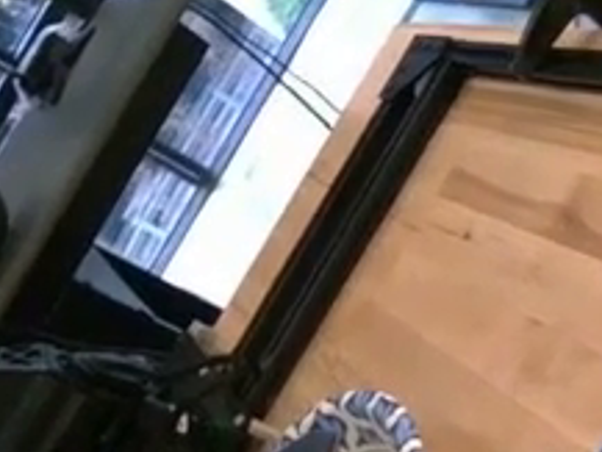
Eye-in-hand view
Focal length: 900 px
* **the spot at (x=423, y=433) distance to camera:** 51.4 centimeters
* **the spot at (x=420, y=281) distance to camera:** 59.7 centimeters
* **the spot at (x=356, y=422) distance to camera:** 51.9 centimeters
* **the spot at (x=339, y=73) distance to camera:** 324.9 centimeters
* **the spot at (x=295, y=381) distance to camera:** 67.2 centimeters
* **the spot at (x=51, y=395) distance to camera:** 62.0 centimeters
